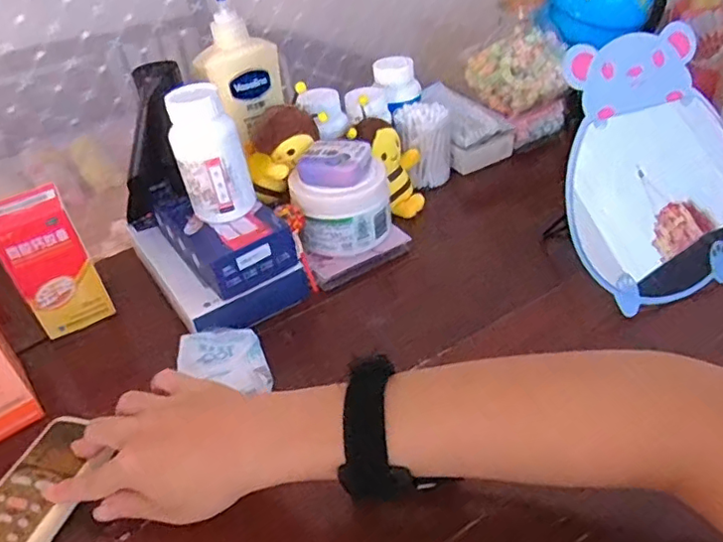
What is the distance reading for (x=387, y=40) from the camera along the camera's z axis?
742 mm

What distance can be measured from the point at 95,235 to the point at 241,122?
0.209 m

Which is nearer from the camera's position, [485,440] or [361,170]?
[485,440]

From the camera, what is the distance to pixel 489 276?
525 mm

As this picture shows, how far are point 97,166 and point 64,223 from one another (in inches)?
6.39

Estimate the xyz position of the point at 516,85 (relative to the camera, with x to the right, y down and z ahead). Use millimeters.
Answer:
(167, -199, 623)

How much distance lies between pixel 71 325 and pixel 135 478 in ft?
0.769

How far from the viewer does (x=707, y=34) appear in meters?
0.678

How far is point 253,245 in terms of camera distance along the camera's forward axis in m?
0.453

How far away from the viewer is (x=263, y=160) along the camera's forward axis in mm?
511

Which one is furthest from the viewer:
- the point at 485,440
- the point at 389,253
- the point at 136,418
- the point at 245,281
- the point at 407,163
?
the point at 407,163

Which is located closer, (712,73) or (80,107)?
(80,107)

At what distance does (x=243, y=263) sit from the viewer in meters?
0.452

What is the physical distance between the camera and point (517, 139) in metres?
0.661

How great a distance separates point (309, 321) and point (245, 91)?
0.710 feet

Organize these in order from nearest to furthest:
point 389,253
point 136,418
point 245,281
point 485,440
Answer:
point 485,440
point 136,418
point 245,281
point 389,253

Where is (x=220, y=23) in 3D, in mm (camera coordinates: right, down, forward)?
(-121, -213, 498)

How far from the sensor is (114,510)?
13.15 inches

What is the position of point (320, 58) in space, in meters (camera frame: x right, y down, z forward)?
(-0.050, -0.259, 0.704)

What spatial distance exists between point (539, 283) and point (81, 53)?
48.2 cm

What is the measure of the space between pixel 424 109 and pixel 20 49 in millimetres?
382

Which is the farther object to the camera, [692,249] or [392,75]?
[392,75]

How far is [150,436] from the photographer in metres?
0.316
